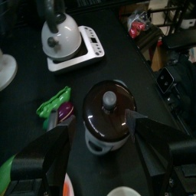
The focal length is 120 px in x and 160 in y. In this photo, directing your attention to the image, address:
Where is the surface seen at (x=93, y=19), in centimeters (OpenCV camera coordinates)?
(-2.5, -28.4, 56.8)

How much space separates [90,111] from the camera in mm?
248

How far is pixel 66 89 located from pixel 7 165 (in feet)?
0.582

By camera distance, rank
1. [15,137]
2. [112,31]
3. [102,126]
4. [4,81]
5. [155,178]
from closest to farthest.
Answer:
[155,178] < [102,126] < [15,137] < [4,81] < [112,31]

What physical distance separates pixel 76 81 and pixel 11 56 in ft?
0.883

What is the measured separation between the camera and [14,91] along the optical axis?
36.7 centimetres

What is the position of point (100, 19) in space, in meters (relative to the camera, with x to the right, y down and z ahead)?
(0.011, -0.284, 0.568)

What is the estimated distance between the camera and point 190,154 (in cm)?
7.1

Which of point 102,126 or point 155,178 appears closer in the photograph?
point 155,178

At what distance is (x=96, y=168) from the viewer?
0.877 feet

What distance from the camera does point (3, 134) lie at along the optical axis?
11.96 inches

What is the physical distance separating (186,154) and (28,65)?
47.2cm

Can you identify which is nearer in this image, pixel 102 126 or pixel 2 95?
pixel 102 126

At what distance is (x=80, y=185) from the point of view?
25.1 cm

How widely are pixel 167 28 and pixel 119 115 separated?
2.054 meters

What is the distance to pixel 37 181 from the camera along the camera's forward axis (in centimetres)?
6.9

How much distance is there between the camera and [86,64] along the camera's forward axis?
402mm

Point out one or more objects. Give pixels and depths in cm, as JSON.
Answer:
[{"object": "white kettle", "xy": [66, 34], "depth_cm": 35.9}, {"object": "lid", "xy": [106, 111], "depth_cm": 24.0}]
